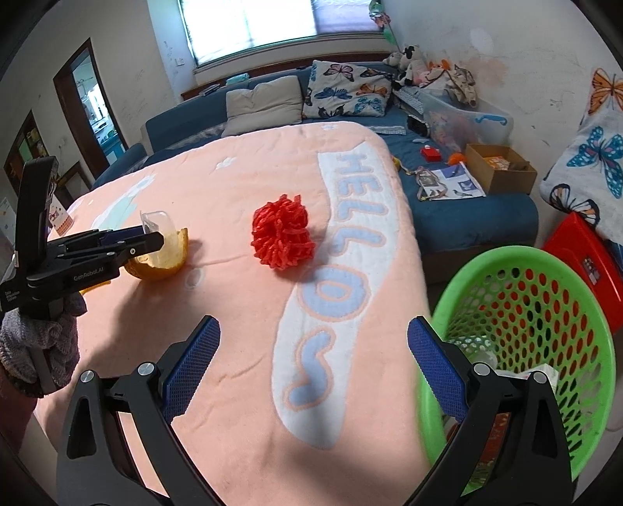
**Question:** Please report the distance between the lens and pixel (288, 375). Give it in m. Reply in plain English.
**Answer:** The estimated depth of pixel (288, 375) from the camera is 0.153 metres.

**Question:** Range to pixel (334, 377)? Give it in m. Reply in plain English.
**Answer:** Looking through the camera, pixel (334, 377) is about 0.147 metres away.

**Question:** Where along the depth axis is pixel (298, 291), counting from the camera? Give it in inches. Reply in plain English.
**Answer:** Pixel (298, 291) sits 7.9 inches from the camera.

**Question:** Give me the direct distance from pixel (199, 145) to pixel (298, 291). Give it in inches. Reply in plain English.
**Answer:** The vector from pixel (199, 145) to pixel (298, 291) has a length of 73.2 inches.

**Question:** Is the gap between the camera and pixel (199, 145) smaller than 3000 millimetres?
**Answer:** yep

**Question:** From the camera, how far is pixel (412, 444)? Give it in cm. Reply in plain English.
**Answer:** In camera coordinates, pixel (412, 444) has a depth of 10.3 centimetres.

